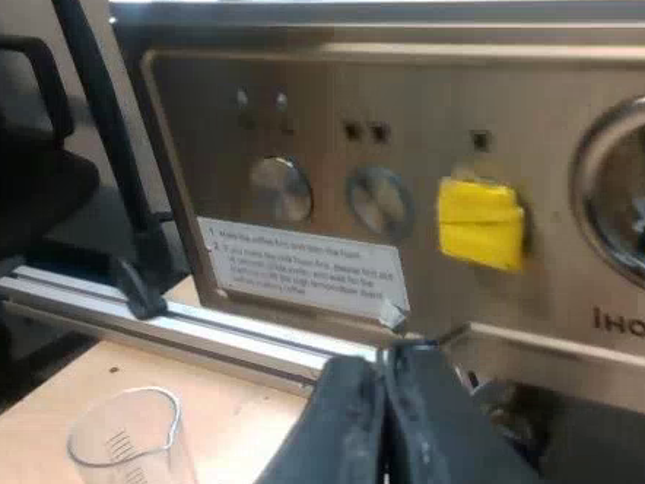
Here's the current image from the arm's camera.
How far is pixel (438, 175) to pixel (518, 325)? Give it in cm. Around 4.4 cm, point to point.
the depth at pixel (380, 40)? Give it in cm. Close to 20.8 cm.
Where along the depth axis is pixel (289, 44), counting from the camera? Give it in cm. I'd say 22.3 cm.
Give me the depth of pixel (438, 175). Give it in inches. 8.5 in, roughly.
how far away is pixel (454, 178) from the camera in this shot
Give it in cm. Estimated at 21.4 cm.
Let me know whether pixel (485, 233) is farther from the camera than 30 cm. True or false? False
